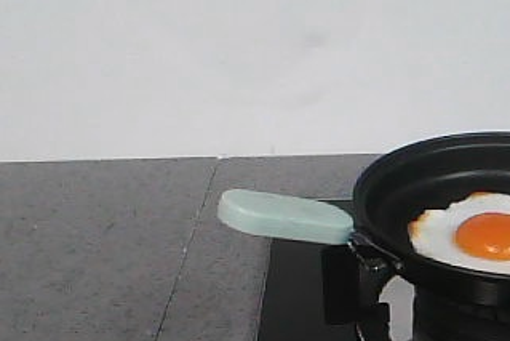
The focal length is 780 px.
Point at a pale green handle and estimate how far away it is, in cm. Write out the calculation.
Location: (261, 213)
Endpoints: (217, 207), (352, 227)
Span in pixels = √((352 - 217)² + (227 - 207)²) = 136 px
Actual span ≈ 6.3 cm
Distance = focal length · actual span / span in pixels = 780 · 6.3 / 136 = 36.1 cm
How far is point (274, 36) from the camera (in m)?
0.65
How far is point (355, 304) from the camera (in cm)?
43.5
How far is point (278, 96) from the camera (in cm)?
67.6
